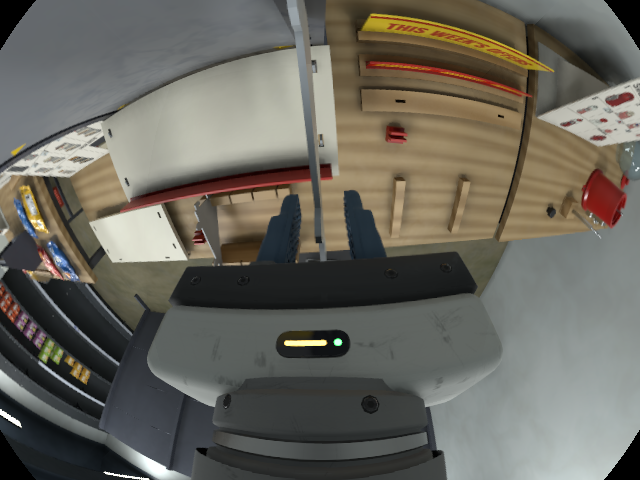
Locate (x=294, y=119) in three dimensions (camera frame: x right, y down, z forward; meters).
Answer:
(-0.031, -0.146, 0.244)

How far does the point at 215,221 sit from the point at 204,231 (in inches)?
1.97

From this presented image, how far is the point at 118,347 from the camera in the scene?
235.9 centimetres

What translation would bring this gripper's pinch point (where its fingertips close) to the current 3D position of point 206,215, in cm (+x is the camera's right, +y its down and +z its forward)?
(-23.3, -2.4, 25.4)

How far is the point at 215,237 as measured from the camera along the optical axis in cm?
44.9

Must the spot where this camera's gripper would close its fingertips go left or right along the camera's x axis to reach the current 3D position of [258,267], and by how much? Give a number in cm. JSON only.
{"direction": "left", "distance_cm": 2.4}

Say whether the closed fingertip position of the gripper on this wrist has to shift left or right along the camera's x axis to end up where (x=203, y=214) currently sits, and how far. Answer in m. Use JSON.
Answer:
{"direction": "left", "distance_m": 0.234}

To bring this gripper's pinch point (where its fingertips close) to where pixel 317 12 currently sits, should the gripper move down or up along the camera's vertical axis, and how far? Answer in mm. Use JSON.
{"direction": "up", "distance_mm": 131}

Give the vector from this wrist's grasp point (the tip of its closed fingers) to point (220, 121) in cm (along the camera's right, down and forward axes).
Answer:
(-12.9, -12.6, 7.9)

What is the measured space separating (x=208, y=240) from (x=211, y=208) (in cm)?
7.0

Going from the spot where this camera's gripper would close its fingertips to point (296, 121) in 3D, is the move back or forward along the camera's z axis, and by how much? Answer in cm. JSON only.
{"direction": "forward", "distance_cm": 8.4}

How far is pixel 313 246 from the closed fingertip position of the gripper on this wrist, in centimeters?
38.0

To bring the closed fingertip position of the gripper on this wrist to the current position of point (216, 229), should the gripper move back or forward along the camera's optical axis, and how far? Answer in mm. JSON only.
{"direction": "forward", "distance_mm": 293}

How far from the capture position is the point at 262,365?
0.049m

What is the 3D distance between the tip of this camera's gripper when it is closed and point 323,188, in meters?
0.297

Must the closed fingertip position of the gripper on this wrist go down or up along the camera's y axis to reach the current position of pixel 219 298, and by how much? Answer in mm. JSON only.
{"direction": "down", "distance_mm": 46}

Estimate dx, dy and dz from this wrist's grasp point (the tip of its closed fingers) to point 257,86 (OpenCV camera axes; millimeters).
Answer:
(-76, -157, 55)

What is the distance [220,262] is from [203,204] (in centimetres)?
13.6

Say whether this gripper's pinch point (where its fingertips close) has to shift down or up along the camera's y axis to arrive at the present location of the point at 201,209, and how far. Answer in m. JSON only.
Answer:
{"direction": "up", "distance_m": 0.034}

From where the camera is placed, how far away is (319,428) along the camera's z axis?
0.030 m
